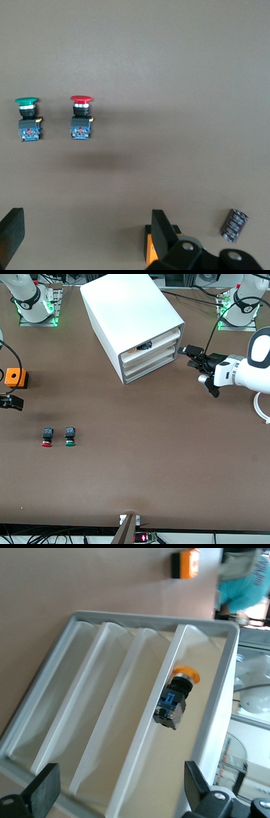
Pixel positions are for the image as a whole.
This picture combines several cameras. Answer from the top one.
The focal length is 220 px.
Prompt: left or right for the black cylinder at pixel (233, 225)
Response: right

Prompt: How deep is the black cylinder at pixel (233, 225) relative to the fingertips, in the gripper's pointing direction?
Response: approximately 26.1cm

